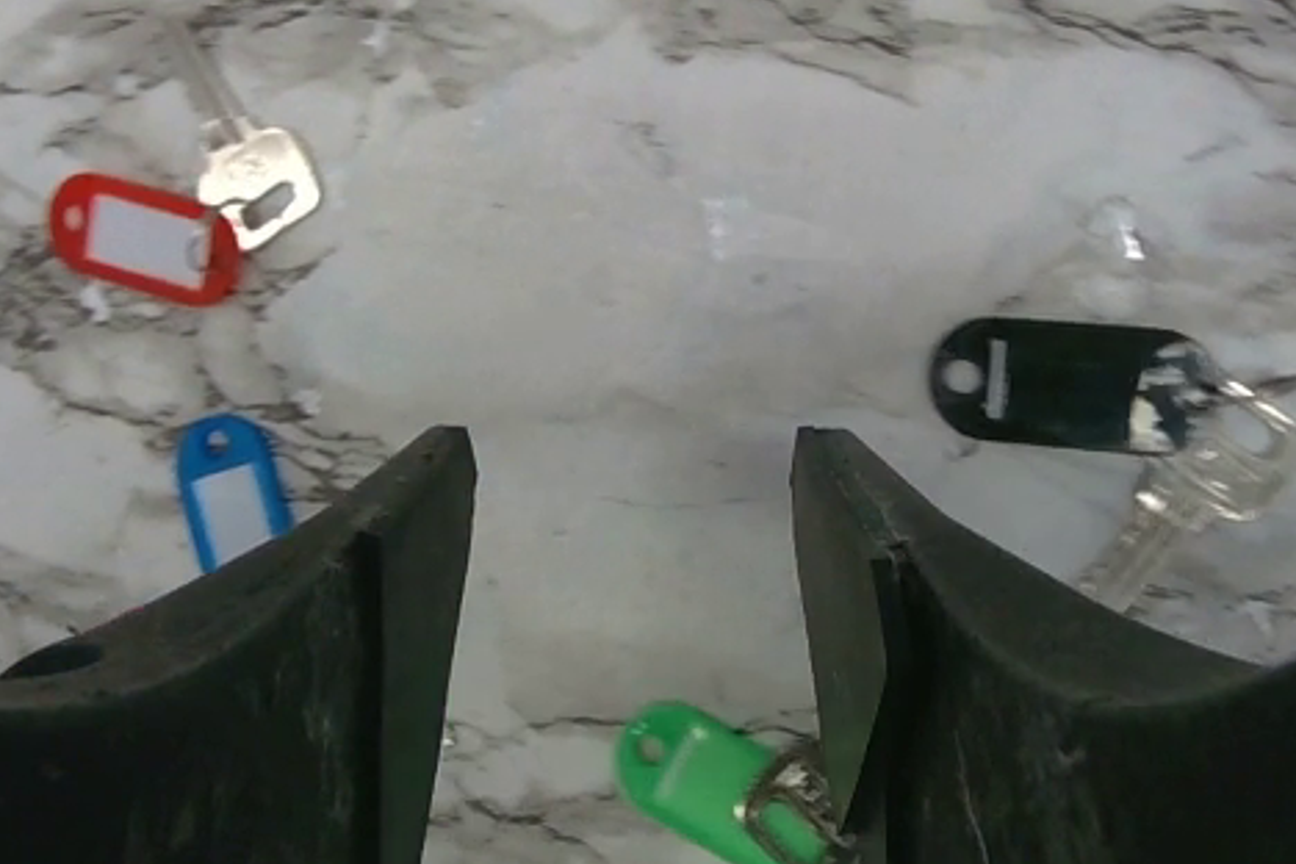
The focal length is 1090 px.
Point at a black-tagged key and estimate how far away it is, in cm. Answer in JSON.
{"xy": [1012, 378], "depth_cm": 19.4}
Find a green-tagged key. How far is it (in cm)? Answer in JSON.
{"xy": [690, 771], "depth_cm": 20.7}
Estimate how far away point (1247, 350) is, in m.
0.187
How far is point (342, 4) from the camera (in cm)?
22.2
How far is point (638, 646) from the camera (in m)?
0.212
